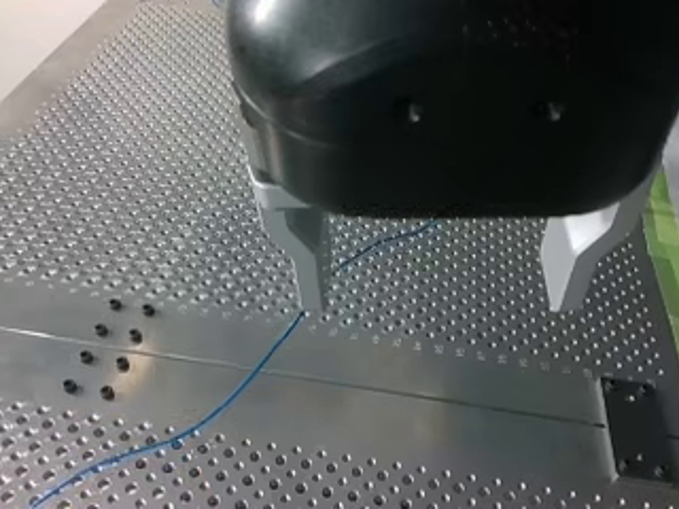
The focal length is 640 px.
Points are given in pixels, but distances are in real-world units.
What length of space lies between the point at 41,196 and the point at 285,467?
16.17 inches

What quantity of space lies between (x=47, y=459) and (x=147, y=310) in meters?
0.153

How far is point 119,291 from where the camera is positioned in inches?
24.34

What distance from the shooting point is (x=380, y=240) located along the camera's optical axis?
2.286 ft

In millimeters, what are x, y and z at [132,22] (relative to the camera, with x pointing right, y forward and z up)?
(-307, 1005, 346)

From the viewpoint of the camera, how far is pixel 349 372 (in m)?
0.567

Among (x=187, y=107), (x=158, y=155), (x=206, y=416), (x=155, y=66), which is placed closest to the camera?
(x=206, y=416)

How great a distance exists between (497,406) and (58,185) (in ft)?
1.684

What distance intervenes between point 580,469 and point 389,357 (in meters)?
0.187

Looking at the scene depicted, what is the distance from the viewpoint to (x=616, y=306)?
0.652m

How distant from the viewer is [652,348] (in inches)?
24.12

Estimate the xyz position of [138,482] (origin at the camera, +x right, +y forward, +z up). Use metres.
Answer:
(-0.146, 0.482, -0.167)

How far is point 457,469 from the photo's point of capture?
0.505m

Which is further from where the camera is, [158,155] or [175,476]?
[158,155]

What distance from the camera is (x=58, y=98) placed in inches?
33.14

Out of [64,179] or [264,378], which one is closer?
[264,378]

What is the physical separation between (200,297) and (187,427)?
0.458 feet

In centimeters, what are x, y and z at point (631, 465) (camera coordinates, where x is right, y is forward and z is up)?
(24.0, 51.3, -17.4)

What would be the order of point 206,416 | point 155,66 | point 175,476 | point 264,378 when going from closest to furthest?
1. point 175,476
2. point 206,416
3. point 264,378
4. point 155,66

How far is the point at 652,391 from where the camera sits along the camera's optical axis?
22.50 inches

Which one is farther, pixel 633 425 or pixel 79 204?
pixel 79 204

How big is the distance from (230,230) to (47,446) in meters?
0.277

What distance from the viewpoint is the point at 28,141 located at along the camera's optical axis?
774mm
